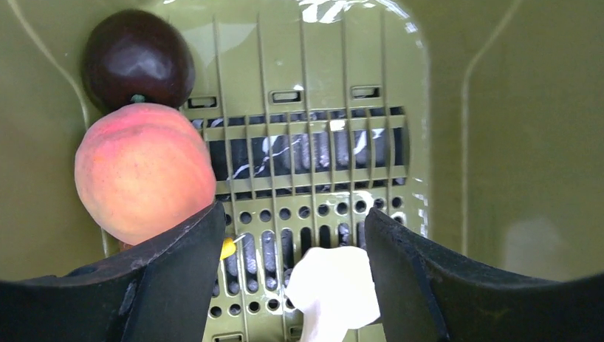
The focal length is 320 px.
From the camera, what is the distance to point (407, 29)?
255 mm

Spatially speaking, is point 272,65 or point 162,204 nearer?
point 162,204

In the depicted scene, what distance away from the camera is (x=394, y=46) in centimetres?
25.5

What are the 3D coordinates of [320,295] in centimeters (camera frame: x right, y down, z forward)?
(1.4, 9.6, 24.4)

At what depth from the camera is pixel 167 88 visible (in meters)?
0.188

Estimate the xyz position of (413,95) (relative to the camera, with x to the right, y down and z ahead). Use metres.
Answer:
(0.091, -0.062, 0.262)

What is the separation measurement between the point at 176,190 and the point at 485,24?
0.680 ft

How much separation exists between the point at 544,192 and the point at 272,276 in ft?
0.644

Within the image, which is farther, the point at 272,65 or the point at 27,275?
the point at 272,65

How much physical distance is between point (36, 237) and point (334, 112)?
20.3 cm

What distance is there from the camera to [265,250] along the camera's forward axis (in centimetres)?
26.1

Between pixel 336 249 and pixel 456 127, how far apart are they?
0.129 m

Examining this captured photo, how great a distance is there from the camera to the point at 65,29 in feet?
0.557

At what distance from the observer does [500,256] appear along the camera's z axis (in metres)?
0.205

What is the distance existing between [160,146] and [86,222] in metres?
0.078

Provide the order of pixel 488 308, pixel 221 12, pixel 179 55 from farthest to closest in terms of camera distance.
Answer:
pixel 221 12, pixel 179 55, pixel 488 308

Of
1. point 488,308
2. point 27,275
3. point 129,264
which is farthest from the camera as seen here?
point 27,275

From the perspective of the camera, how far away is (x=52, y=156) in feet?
0.540

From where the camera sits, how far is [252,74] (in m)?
0.243

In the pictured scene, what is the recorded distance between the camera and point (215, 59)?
0.780 ft

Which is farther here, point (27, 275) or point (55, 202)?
point (55, 202)

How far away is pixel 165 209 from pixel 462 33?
21.7 centimetres

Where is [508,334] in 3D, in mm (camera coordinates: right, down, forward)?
(33, 26, 51)
